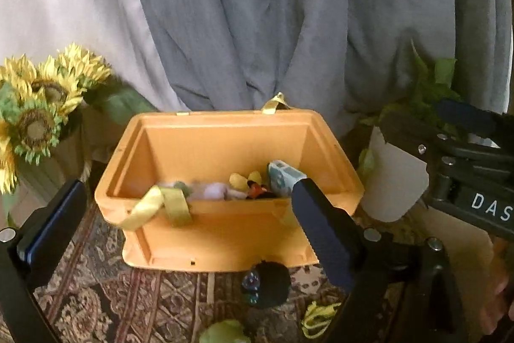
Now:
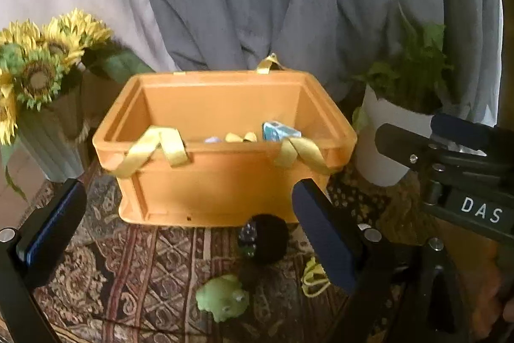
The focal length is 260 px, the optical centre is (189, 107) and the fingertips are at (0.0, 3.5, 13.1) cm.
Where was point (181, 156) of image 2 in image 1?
[184, 214]
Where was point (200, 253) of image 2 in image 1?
[204, 296]
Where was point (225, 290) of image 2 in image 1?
[228, 335]
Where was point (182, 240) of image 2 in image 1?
[186, 283]
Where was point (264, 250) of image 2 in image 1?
[266, 298]
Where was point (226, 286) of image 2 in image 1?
[229, 331]
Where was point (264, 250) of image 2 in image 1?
[266, 299]
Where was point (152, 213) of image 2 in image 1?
[156, 257]
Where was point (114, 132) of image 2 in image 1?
[116, 183]
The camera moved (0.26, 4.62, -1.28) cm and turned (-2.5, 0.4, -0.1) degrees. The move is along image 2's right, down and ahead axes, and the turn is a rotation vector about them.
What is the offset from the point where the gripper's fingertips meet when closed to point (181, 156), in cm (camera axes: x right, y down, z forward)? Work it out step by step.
Match in image 1: (184, 214)
Lens distortion: too large to triangulate
Estimated depth ≈ 25.0 cm
Right of the camera = (x - centre x) · depth / focal length = (181 - 189) · 25.0 / 260 = -0.8 cm
Down from the camera = (y - centre y) · depth / focal length = (156 - 107) · 25.0 / 260 = 4.7 cm
Offset = (right, down, depth) - fingertips = (-0.8, 4.7, 25.0) - (0.0, 3.5, 13.1) = (-0.8, 1.2, 11.9) cm
Is that point where the fingertips would close? no
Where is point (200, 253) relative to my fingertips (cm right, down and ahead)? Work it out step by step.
Match in image 1: (204, 296)
Lens distortion: too large to triangulate
Estimated depth ≈ 29.2 cm
Right of the camera ≈ 1.4 cm
Down from the camera ≈ 18.3 cm
Offset = (right, down, depth) - fingertips = (1.4, 18.3, 29.2) - (0.0, 3.5, 13.1) = (1.4, 14.8, 16.1) cm
Is that point where the fingertips would close? no
